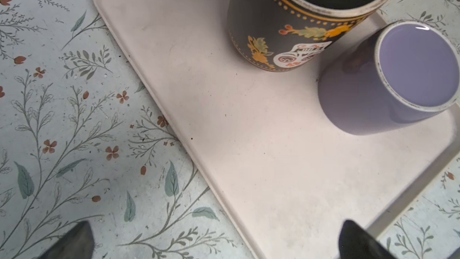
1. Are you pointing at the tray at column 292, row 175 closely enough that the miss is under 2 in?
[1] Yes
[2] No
[2] No
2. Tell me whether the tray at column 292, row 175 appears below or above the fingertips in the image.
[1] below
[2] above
[2] above
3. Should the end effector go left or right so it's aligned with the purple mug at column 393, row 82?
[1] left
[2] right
[2] right
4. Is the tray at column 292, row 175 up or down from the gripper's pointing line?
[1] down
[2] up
[1] down
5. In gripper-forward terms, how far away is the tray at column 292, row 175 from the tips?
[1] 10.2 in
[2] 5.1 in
[2] 5.1 in
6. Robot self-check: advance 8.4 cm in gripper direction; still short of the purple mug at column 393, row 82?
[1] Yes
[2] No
[1] Yes
